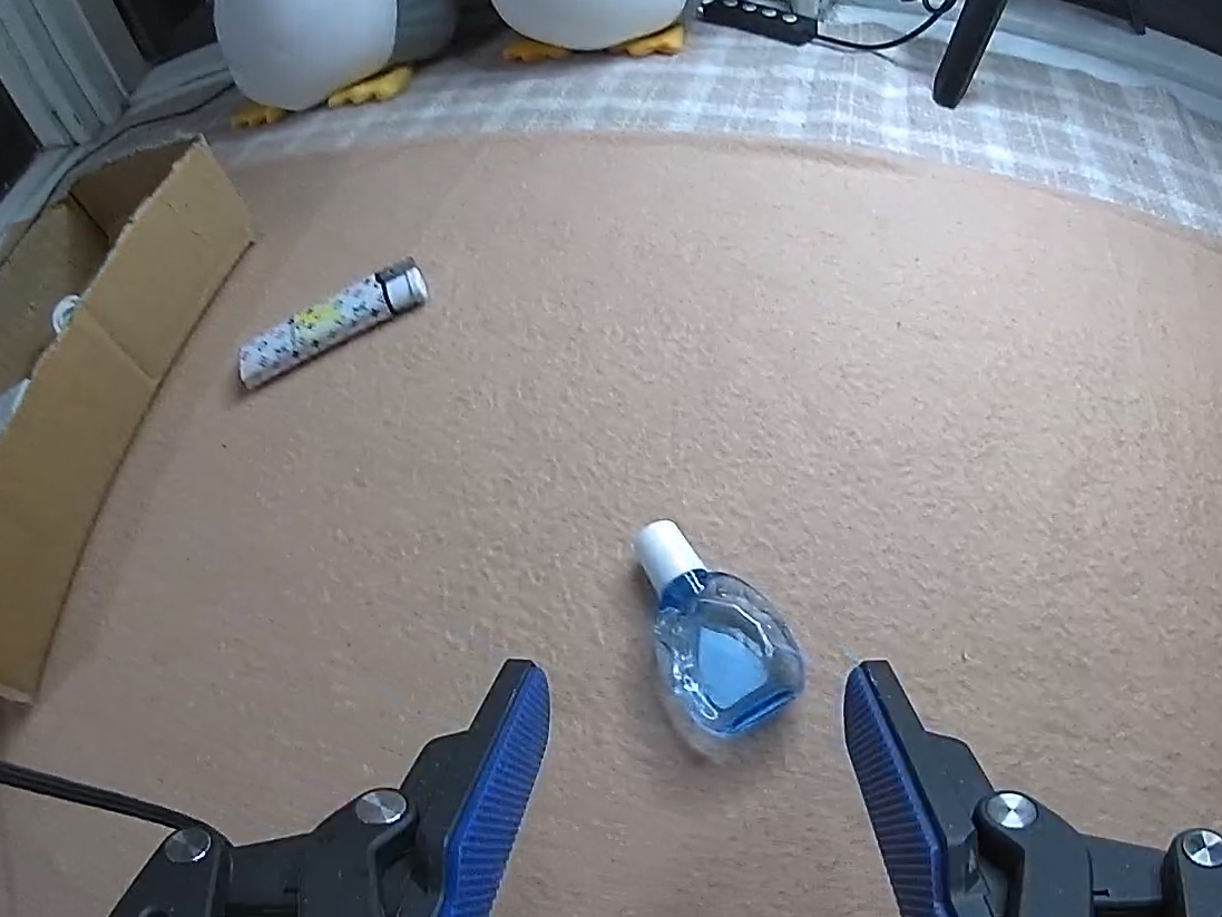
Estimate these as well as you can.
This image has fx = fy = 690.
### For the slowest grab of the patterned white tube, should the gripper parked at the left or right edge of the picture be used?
right

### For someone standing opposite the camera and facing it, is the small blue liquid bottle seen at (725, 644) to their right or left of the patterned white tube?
left

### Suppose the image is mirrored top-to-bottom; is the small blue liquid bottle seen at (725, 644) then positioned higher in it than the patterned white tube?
yes

